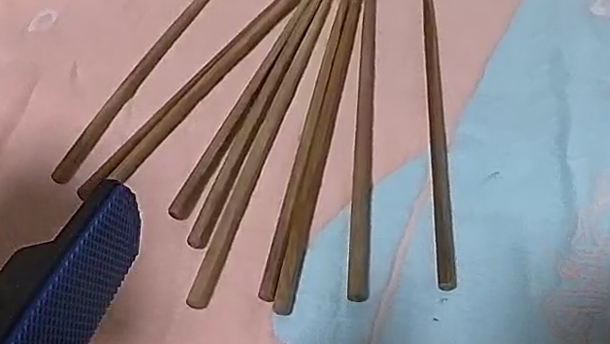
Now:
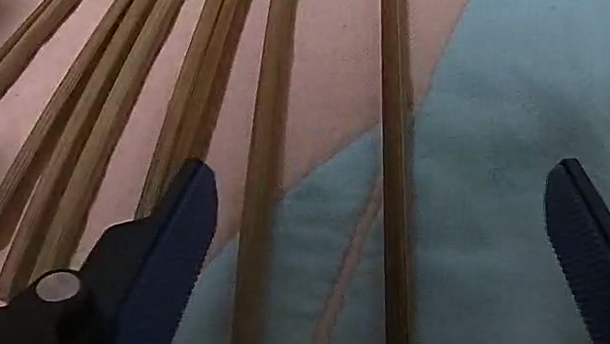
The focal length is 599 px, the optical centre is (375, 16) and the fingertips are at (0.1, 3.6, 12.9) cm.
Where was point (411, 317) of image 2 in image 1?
[451, 242]
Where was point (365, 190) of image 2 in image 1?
[419, 184]
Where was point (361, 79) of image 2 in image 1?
[415, 125]
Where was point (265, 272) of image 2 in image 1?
[367, 222]
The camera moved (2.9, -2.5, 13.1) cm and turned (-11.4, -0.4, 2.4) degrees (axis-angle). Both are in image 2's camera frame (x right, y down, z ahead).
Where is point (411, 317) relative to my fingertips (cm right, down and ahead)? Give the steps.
Same point in image 1: (451, 242)
Lens distortion: noticeable, but triangulation still works here
Without the rotation = (451, 242) rotated by (11.4, 0.4, -2.4) degrees = (458, 111)
Disparity in y = 111 − 317 = -206 px
Pixels from centre = 111 − 16 = 95 px
Depth = (focal length × move down − pixels from centre × move ahead) ÷ disparity = (599 × (-2.5) − 95 × 13.1) ÷ (-206) = (-1497.5 − 1244.5) ÷ (-206) = -2742 ÷ (-206) = 13.3 cm
Right of the camera ≈ 0.9 cm
Down from the camera ≈ 7.3 cm
From the fingertips = (right, down, depth) − fingertips = (0.9, 7.3, 13.3) − (0.1, 3.6, 12.9) = (0.8, 3.7, 0.4) cm
Would the fingertips close on that exact spot? no
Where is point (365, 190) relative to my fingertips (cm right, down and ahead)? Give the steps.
Same point in image 1: (419, 184)
Lens distortion: small
Without the rotation = (419, 184) rotated by (11.4, 0.4, -2.4) degrees = (426, 59)
Disparity in y = 59 − 190 = -131 px
Pixels from centre = 59 − 16 = 43 px
Depth = (focal length × move down − pixels from centre × move ahead) ÷ disparity = (599 × (-2.5) − 43 × 13.1) ÷ (-131) = (-1497.5 − 563.3) ÷ (-131) = -2060.8 ÷ (-131) = 15.7 cm
Right of the camera = (x − centre x) × depth ÷ focal length = (365 − 375) × 15.7 ÷ 599 = -0.3 cm
Down from the camera = (y − centre y) × depth ÷ focal length = (190 − 16) × 15.7 ÷ 599 = 4.6 cm
From the fingertips = (right, down, depth) − fingertips = (-0.3, 4.6, 15.7) − (0.1, 3.6, 12.9) = (-0.4, 1.0, 2.8) cm
Would the fingertips close on that exact spot? no
